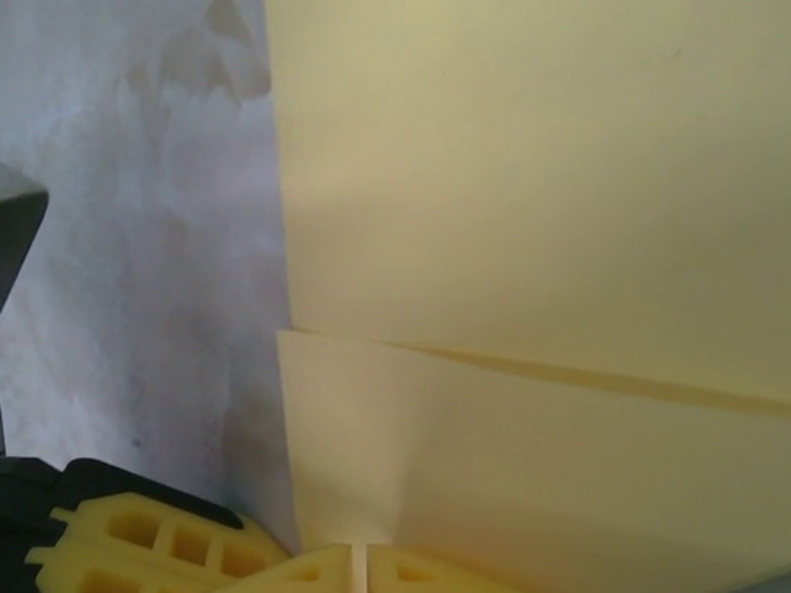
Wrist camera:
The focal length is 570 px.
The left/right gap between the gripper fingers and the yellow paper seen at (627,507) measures 3.3 cm right.
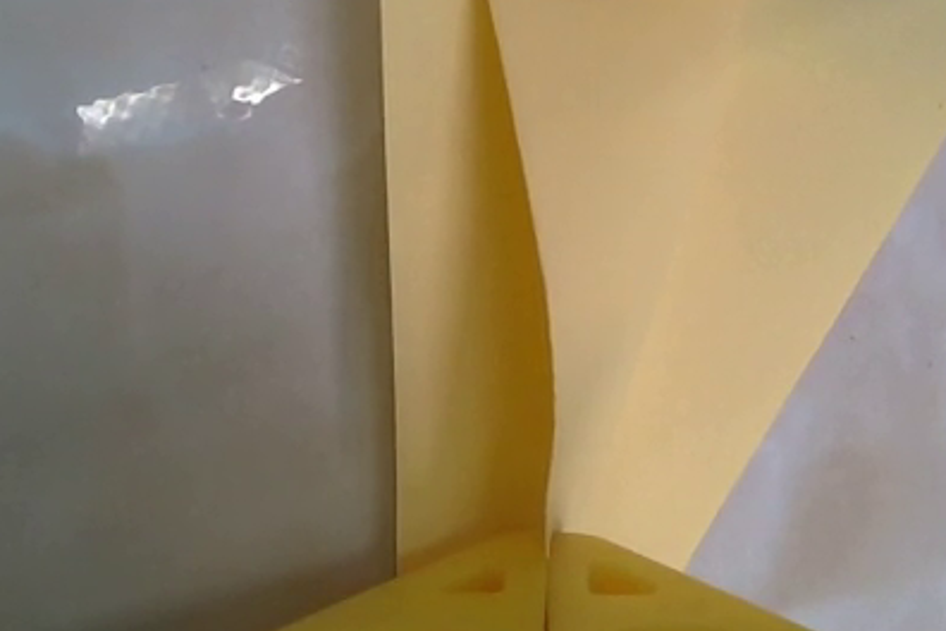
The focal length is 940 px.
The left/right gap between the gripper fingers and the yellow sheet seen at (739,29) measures 2.2 cm right.
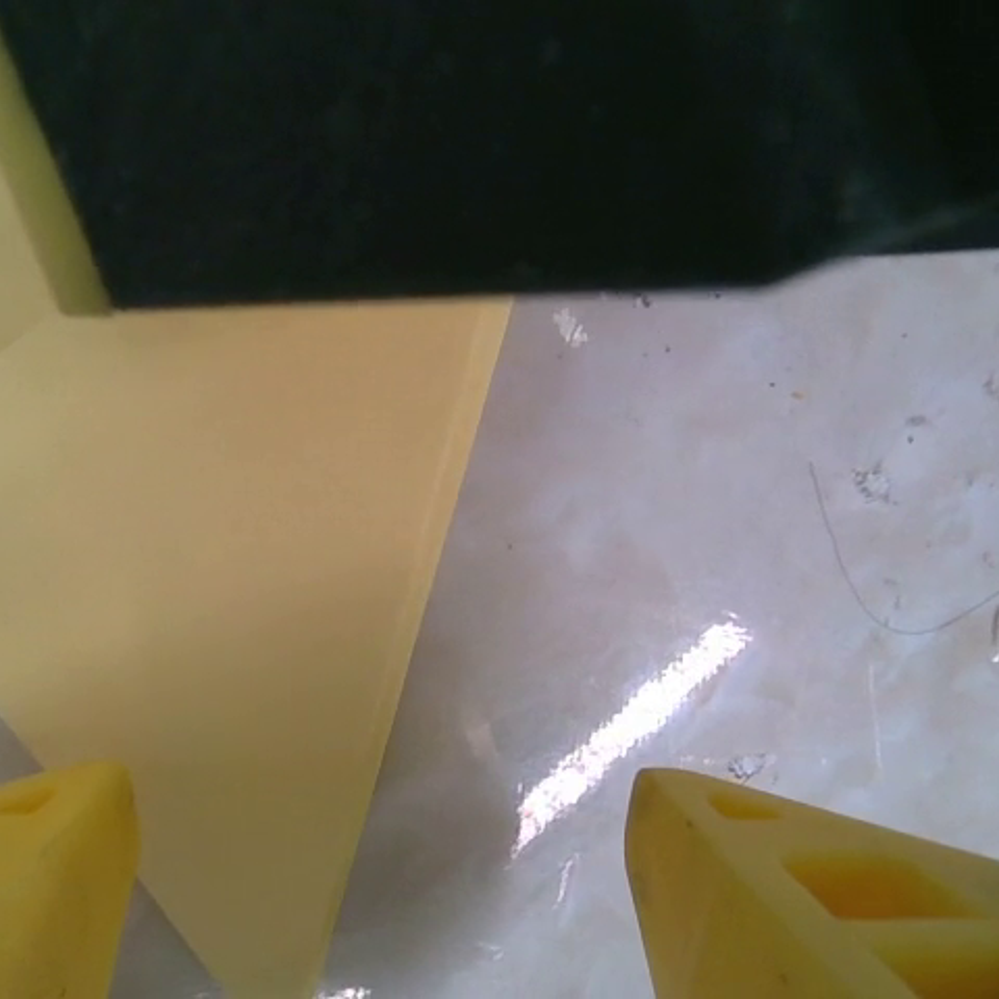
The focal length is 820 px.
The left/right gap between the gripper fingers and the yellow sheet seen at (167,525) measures 3.1 cm left.
